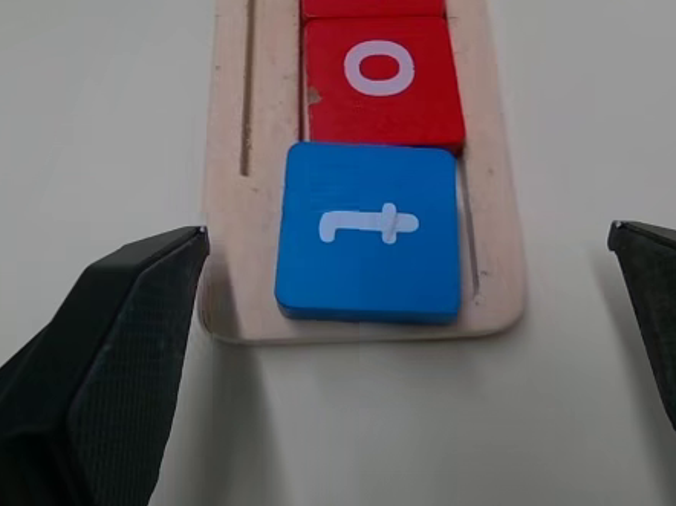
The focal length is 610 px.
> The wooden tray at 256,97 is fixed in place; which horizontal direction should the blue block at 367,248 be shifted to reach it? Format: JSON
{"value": "left"}
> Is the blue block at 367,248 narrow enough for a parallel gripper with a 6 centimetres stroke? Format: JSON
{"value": true}
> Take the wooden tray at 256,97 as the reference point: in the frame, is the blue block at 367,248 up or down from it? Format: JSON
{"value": "down"}
